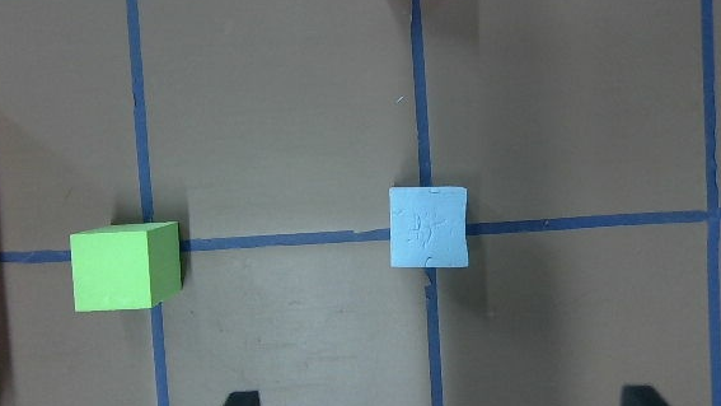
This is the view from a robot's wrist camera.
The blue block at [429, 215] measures 6 cm across.
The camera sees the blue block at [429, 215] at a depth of 45 cm.
